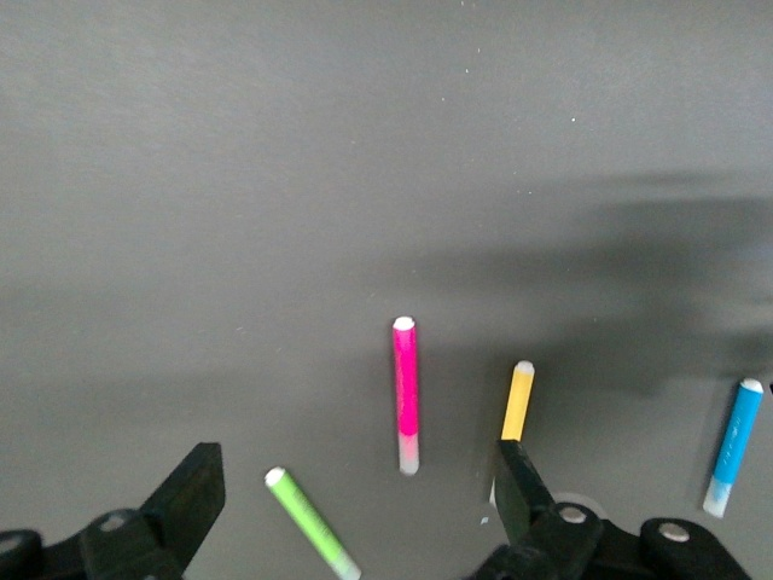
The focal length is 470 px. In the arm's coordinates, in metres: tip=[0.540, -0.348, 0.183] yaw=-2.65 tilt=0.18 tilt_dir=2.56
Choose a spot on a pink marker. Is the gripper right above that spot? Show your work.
Pink marker: at (407, 394)
Going straight down, the gripper lands at: (353, 315)
Offset right in the image ≈ 0.039 m
Offset up in the image ≈ -0.064 m
Image right, in the arm's axes = (cos(yaw), sin(yaw)) = (cos(-2.65), sin(-2.65)) = (-0.882, -0.472)
Image up, in the arm's axes = (-sin(yaw), cos(yaw)) = (0.472, -0.882)
Move = offset right × image right + offset up × image up = 0.039 × (-0.882, -0.472) + (-0.064) × (0.472, -0.882) = (-0.065, 0.038) m
New position = tip + move = (0.540, -0.348) + (-0.065, 0.038) = (0.475, -0.310) m
Distance to move = √((-0.065)² + 0.038²) = 0.075 m
Lined up (within 0.02 m)? 0.075 ≥ 0.02, so no
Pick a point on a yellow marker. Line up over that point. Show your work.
Yellow marker: at (517, 404)
Going straight down, the gripper lands at: (353, 315)
Offset right in the image ≈ 0.126 m
Offset up in the image ≈ -0.076 m
Image right, in the arm's axes = (cos(yaw), sin(yaw)) = (cos(-2.65), sin(-2.65)) = (-0.882, -0.472)
Image up, in the arm's axes = (-sin(yaw), cos(yaw)) = (0.472, -0.882)
Move = offset right × image right + offset up × image up = 0.126 × (-0.882, -0.472) + (-0.076) × (0.472, -0.882) = (-0.147, 0.008) m
New position = tip + move = (0.540, -0.348) + (-0.147, 0.008) = (0.393, -0.340) m
Distance to move = √((-0.147)² + 0.008²) = 0.147 m
Lined up before moving (within 0.02 m)? 0.147 ≥ 0.02, so no
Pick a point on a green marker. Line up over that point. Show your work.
Green marker: at (309, 522)
Going straight down, the gripper lands at: (353, 315)
Offset right in the image ≈ -0.043 m
Offset up in the image ≈ -0.176 m
Image right, in the arm's axes = (cos(yaw), sin(yaw)) = (cos(-2.65), sin(-2.65)) = (-0.882, -0.472)
Image up, in the arm's axes = (-sin(yaw), cos(yaw)) = (0.472, -0.882)
Move = offset right × image right + offset up × image up = -0.043 × (-0.882, -0.472) + (-0.176) × (0.472, -0.882) = (-0.045, 0.176) m
New position = tip + move = (0.540, -0.348) + (-0.045, 0.176) = (0.495, -0.172) m
Distance to move = √((-0.045)² + 0.176²) = 0.182 m
Lined up before moving (within 0.02 m)? 0.182 ≥ 0.02, so no
